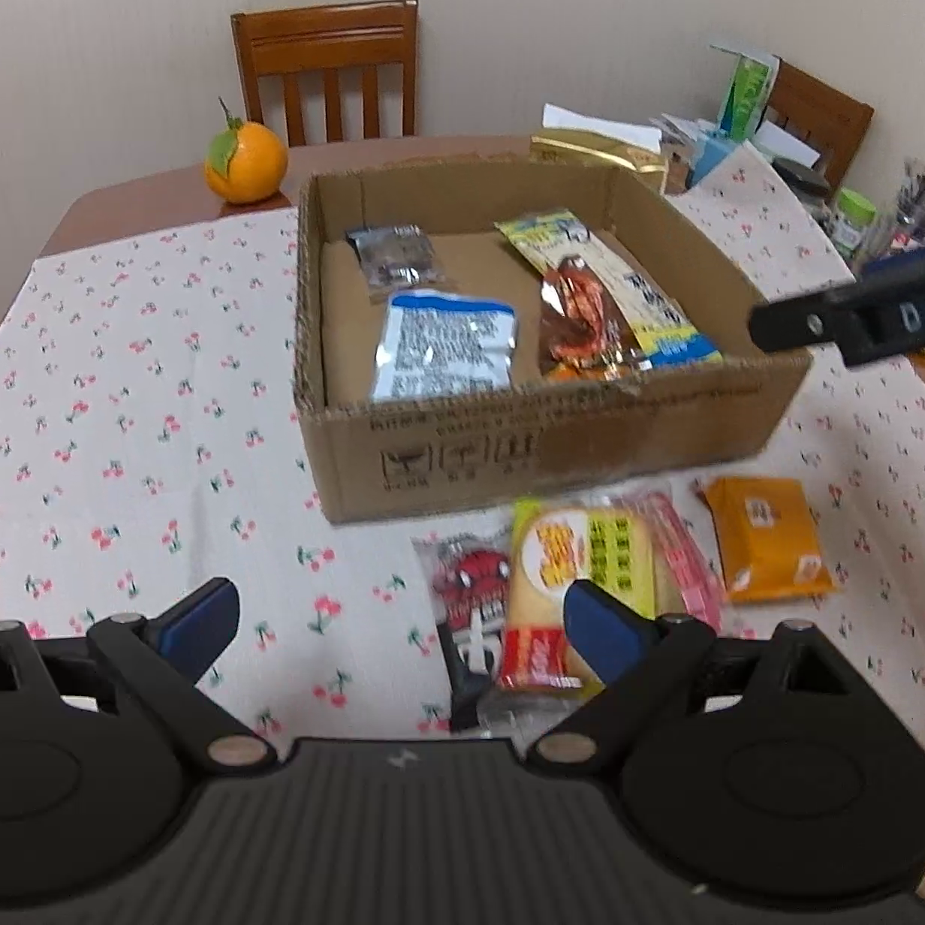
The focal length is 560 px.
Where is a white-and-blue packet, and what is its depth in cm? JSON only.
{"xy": [447, 348], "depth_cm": 29.6}
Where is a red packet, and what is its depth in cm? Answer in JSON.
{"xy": [473, 580], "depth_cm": 22.4}
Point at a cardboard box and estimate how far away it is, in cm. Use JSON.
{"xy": [559, 438], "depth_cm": 23.2}
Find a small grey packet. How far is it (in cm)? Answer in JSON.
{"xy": [398, 261], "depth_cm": 35.2}
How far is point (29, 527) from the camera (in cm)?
25.6
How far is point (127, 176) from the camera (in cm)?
109.2
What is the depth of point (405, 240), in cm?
36.5
